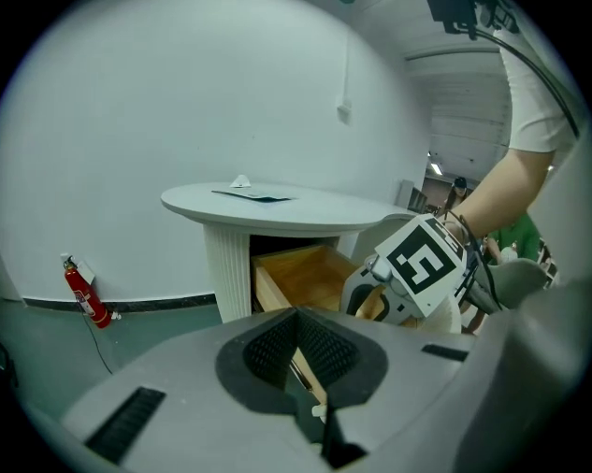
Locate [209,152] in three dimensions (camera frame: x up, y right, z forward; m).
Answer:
(0.376, -0.388, 0.519)

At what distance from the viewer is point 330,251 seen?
0.390 m

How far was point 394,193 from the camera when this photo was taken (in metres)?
1.370

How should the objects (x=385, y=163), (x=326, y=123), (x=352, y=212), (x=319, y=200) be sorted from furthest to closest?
(x=385, y=163), (x=326, y=123), (x=319, y=200), (x=352, y=212)

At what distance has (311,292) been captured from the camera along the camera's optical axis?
0.364 meters

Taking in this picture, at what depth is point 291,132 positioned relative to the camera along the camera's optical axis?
653mm

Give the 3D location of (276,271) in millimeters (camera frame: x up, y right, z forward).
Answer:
(-87, -49, 343)

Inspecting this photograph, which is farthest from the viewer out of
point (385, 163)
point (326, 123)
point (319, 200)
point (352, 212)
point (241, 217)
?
point (385, 163)

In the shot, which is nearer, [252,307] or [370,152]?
[252,307]

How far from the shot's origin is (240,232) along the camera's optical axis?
14.4 cm

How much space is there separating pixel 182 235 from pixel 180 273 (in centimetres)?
23.6

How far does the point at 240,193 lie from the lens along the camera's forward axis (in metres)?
0.241

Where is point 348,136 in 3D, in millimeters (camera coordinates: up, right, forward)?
(691, 359, 819)

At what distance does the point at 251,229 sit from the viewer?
139 millimetres

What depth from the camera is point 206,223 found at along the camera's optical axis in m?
0.143

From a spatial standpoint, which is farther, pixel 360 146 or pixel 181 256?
pixel 360 146

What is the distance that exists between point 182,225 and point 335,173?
3.108 ft

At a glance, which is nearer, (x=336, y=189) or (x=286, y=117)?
(x=286, y=117)

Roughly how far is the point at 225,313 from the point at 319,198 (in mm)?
442

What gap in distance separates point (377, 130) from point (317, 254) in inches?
48.41

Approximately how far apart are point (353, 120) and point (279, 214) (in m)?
1.094

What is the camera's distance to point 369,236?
79.9cm

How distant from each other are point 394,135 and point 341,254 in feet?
4.871
